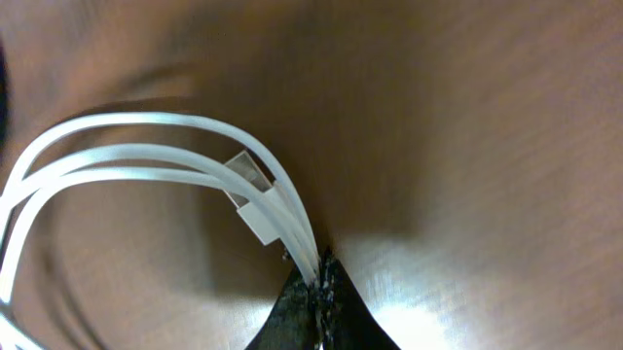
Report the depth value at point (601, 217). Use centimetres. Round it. Roughly 9 cm.
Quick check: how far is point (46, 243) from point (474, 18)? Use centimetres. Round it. I get 14 cm.
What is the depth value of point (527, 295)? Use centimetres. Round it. About 10 cm.
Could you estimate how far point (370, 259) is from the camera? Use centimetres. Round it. Somewhere near 10 cm.
